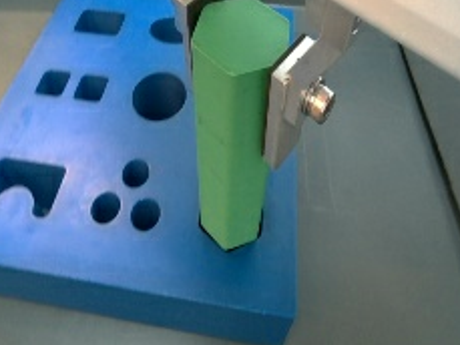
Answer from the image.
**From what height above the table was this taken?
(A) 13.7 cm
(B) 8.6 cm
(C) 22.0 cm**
(C)

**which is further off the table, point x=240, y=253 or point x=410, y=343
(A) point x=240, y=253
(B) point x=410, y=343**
(A)

